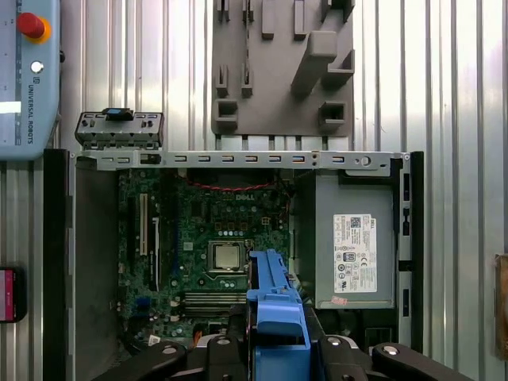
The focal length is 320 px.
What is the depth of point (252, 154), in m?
0.29
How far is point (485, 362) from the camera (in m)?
0.47
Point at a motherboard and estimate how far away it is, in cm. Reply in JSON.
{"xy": [189, 233], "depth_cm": 44.6}
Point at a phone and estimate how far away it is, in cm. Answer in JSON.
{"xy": [13, 279], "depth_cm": 44.3}
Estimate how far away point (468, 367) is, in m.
0.47
